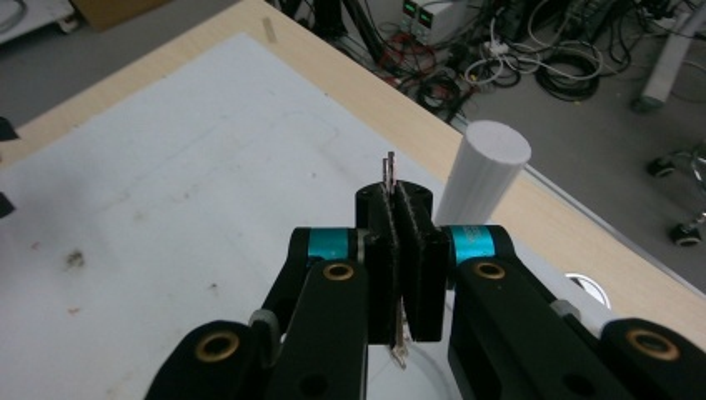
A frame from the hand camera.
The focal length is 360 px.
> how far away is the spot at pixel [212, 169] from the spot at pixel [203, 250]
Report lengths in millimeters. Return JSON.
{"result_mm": 102}
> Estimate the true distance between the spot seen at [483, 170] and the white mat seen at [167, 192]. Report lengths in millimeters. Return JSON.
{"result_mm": 395}
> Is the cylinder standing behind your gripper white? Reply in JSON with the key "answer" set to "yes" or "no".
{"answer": "yes"}
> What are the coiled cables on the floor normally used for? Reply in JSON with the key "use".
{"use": "carrying electrical power or data between devices"}
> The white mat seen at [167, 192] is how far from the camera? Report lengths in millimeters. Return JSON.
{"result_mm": 414}
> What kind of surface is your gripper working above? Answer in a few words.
A wooden table with a white covering
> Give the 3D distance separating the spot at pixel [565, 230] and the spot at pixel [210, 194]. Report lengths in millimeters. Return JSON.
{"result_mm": 383}
